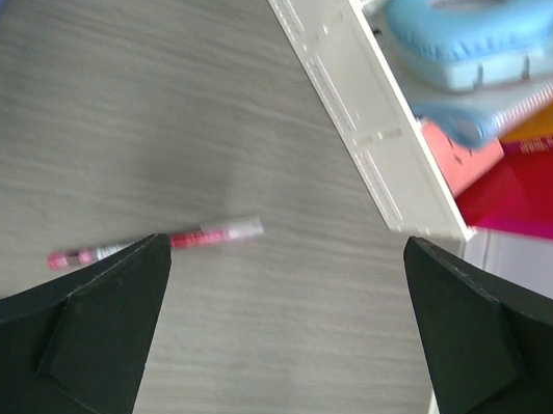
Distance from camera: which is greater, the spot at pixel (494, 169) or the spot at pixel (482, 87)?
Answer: the spot at pixel (494, 169)
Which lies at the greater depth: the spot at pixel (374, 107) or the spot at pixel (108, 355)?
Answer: the spot at pixel (374, 107)
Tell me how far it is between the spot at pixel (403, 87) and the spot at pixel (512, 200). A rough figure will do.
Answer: 10 cm
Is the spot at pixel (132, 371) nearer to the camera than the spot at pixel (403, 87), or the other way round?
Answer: the spot at pixel (132, 371)
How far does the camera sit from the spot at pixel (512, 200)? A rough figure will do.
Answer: 25 cm
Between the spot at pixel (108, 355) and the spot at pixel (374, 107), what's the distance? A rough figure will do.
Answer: 22 cm
